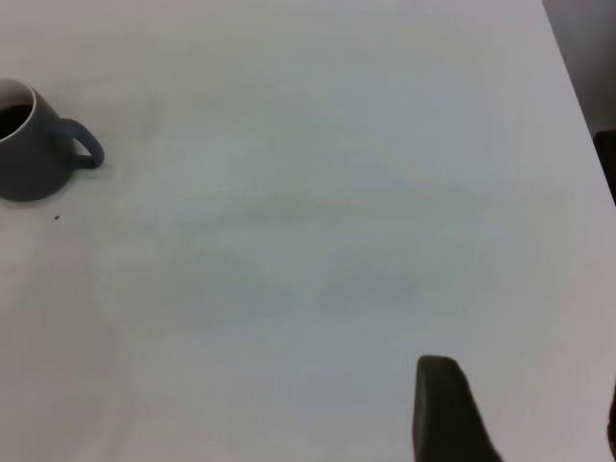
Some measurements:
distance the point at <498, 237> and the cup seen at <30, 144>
413 millimeters
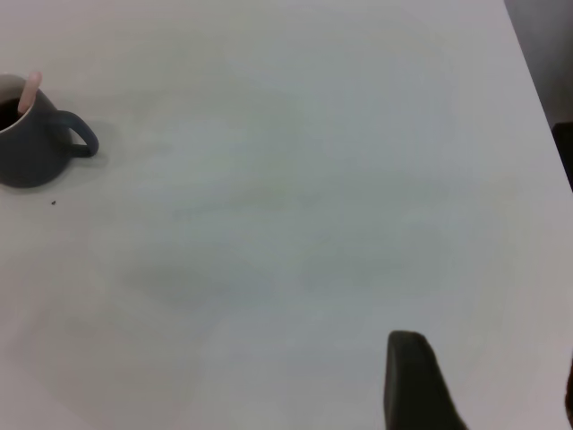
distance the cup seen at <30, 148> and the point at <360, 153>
320 millimeters
